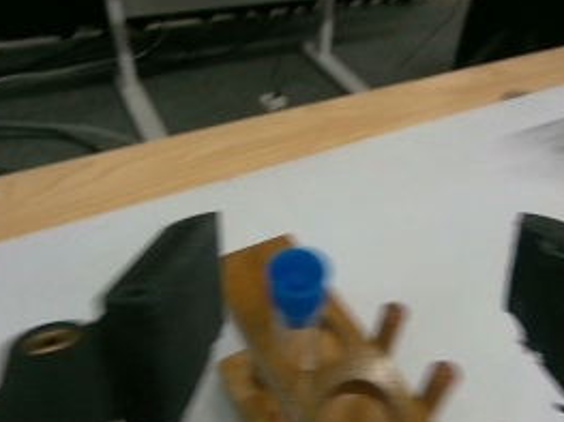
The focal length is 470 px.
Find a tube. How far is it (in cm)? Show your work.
Position in the image: (299, 288)
Endpoints: (275, 310), (318, 310)
Size in the image = 318 - 275 = 43 px
True size ≈ 1.2 cm
Distance from the camera = focal length × true size / size in the image = 470 × 1.2 / 43 = 13.1 cm
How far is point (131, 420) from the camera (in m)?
0.072
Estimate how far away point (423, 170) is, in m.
0.368
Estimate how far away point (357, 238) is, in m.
0.307
